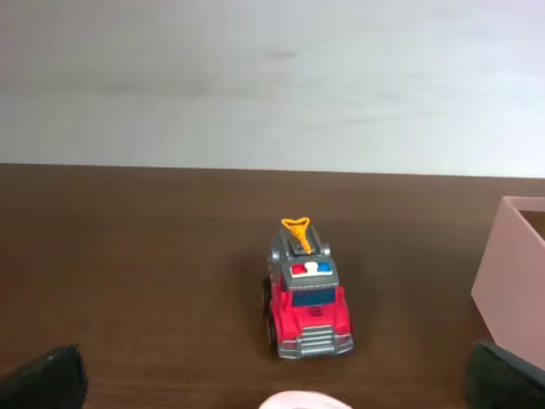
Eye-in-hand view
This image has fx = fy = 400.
Measure longest side of the red fire truck at 305,306. [inches] 4.2 inches
Estimate the camera's range to the red fire truck at 305,306. [inches] 11.7 inches
